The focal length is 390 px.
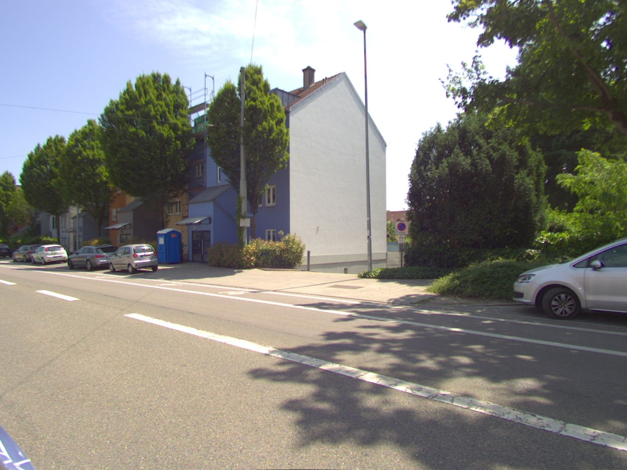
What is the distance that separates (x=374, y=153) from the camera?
31332 mm

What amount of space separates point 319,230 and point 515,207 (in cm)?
1320

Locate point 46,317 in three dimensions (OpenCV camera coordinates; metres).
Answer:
(-5.22, 1.56, 7.46)

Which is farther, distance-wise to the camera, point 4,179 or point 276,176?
point 4,179

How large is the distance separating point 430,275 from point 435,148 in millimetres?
5186

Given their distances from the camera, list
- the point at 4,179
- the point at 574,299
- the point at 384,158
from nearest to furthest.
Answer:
1. the point at 574,299
2. the point at 384,158
3. the point at 4,179

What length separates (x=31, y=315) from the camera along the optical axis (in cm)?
765

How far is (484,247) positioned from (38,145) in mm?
45311

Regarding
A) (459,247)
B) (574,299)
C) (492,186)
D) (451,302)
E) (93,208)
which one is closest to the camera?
(574,299)

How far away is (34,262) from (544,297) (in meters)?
36.0

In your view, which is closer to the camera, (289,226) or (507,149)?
(507,149)

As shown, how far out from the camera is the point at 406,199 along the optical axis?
1645 cm

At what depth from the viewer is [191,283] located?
1615cm

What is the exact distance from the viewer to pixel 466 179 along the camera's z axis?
14.7 meters

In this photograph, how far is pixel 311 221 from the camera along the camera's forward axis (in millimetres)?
25268

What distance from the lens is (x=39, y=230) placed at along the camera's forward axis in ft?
166

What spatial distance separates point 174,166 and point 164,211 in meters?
3.45

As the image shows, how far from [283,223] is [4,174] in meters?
52.3

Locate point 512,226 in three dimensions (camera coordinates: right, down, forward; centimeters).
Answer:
(743, -33, 1485)

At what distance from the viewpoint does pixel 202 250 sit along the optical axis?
2513 cm

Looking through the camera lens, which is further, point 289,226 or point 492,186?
point 289,226

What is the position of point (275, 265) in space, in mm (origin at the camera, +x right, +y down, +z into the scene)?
(-2195, 1709, 22308)

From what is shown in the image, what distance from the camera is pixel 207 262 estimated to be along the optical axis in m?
27.0
